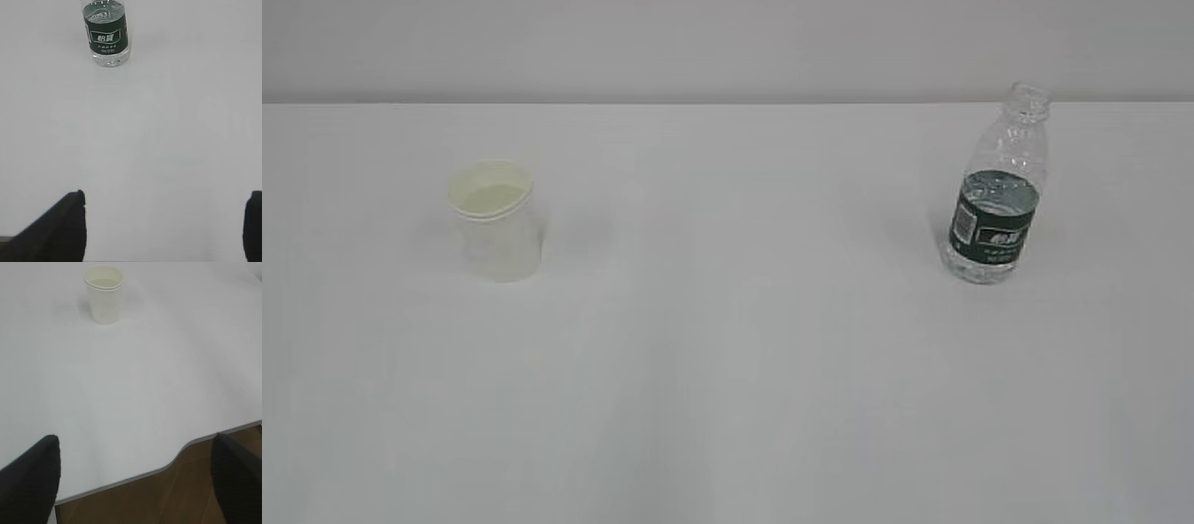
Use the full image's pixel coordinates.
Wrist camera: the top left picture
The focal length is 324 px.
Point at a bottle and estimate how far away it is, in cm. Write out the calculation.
Position in the image: (106, 30)
Opposite edges: (85, 29), (127, 23)
Apparent span = √((127 - 85)² + (29 - 23)²) = 42 px
Physical span ≈ 6.0 cm
Depth = focal length · physical span / apparent span = 324 · 6.0 / 42 = 46.3 cm
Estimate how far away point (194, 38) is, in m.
0.56
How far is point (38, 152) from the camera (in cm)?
41.2
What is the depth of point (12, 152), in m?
0.41
